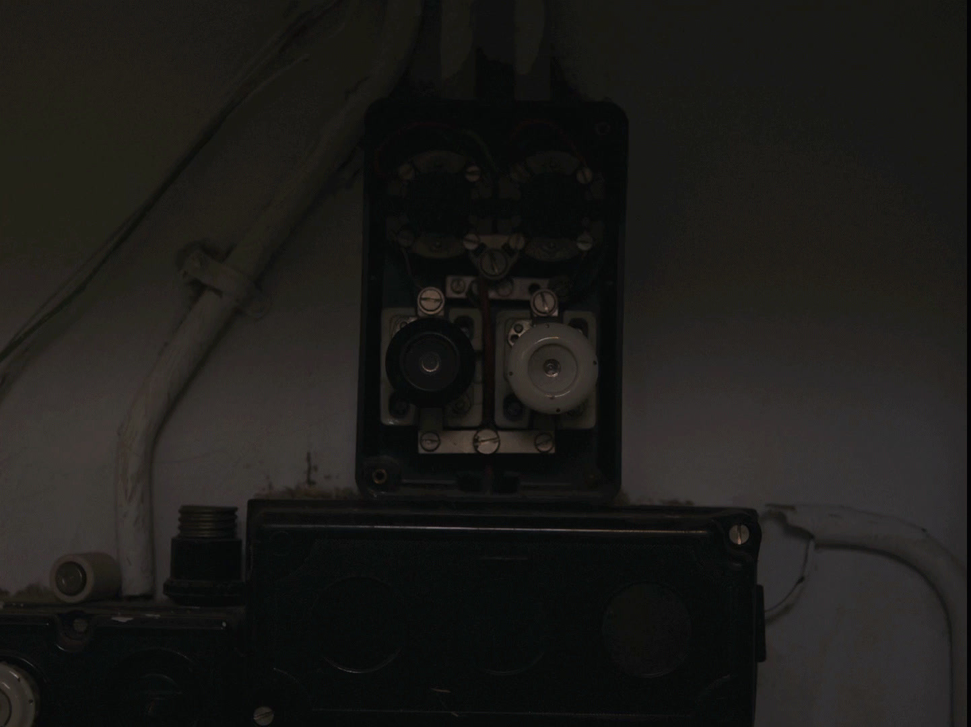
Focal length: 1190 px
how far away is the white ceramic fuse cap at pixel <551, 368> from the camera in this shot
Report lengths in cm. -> I'd say 51.2 cm.
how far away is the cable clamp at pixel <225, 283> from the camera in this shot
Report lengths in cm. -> I'd say 56.6 cm.
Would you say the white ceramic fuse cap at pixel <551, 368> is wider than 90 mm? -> Nope
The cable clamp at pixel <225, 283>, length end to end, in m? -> Maybe 0.046 m.
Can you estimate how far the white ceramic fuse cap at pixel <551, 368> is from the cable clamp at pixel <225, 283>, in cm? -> It comes to 16.6 cm.
